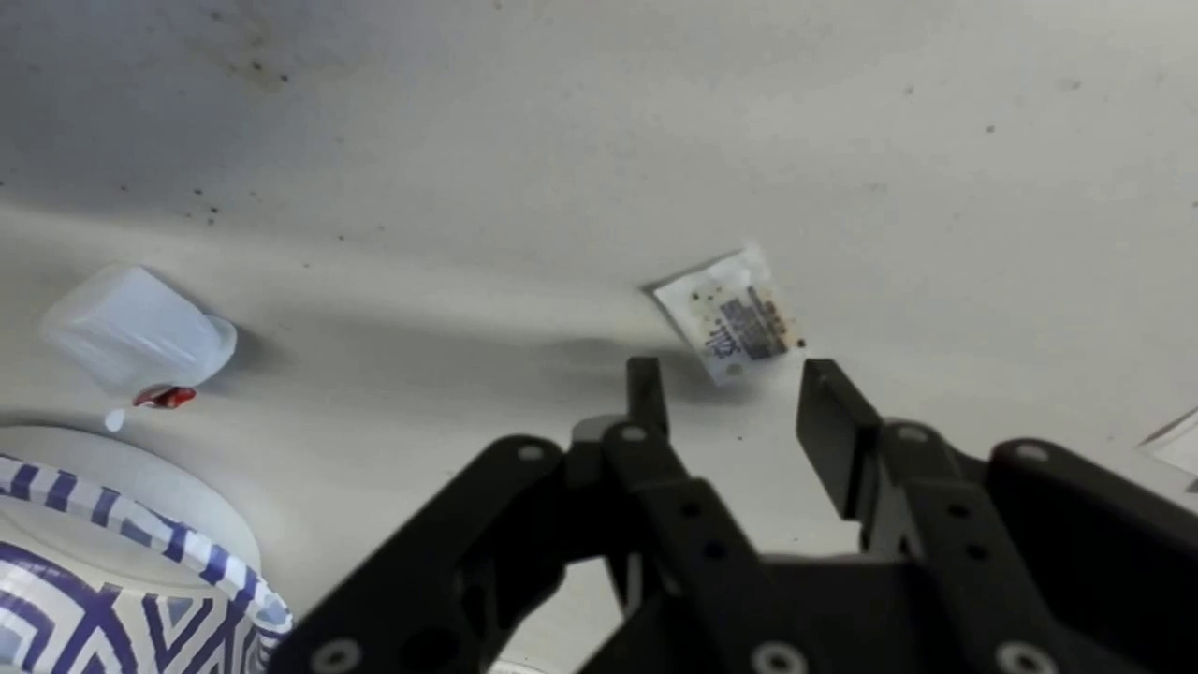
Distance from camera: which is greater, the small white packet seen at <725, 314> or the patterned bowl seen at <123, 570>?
It's the patterned bowl.
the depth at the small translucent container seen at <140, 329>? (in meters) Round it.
Around 0.17 m.
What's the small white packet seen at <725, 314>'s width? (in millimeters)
26 mm, roughly.
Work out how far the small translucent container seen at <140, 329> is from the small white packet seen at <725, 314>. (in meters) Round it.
Approximately 0.14 m.
